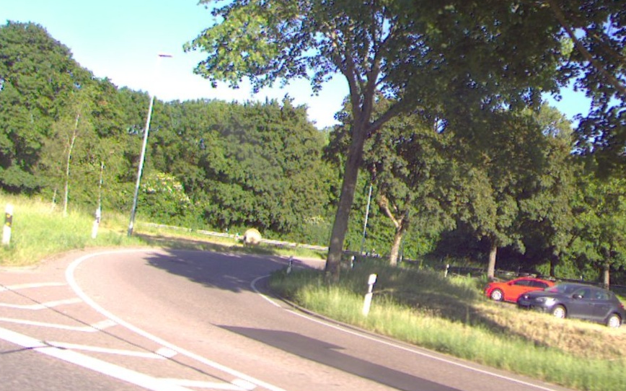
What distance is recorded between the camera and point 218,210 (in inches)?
2976

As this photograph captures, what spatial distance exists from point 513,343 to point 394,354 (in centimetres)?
409

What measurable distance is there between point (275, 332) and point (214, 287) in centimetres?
866

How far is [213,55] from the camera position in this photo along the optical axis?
22.3 metres

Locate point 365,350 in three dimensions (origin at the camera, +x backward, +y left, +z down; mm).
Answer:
(-11256, -843, 2388)

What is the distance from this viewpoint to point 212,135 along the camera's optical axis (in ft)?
266

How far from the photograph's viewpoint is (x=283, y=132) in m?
76.8

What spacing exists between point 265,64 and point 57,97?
53645mm

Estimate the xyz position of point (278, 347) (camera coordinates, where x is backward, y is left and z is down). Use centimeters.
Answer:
(-1011, 48, 206)

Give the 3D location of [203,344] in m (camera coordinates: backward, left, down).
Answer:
(-9.33, 1.38, 1.85)

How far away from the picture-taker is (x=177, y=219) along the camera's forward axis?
7594cm

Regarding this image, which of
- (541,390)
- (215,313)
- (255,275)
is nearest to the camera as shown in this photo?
(541,390)

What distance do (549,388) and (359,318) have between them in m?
6.26

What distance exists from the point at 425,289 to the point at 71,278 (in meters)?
10.7

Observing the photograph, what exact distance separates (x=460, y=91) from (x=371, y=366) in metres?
11.2

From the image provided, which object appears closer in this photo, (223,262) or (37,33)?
(223,262)

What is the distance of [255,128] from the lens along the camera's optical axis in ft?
248

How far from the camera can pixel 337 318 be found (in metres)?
16.5

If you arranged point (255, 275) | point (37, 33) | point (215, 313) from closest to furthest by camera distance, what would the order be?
point (215, 313) < point (255, 275) < point (37, 33)

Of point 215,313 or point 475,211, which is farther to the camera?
point 475,211

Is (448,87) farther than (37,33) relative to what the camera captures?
No

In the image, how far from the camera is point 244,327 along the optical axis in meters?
12.2

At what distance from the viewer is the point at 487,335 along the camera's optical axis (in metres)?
14.3
